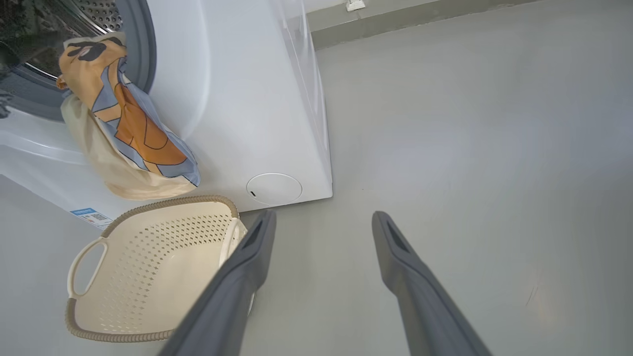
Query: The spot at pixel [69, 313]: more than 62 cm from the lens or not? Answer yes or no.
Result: No
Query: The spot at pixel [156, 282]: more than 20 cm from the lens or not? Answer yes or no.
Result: Yes
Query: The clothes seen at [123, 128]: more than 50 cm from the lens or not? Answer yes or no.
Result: No
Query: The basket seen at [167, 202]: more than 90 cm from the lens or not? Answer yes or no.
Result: No
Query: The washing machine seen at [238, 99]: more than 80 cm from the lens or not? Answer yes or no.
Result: No
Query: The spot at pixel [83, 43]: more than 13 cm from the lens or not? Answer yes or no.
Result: Yes
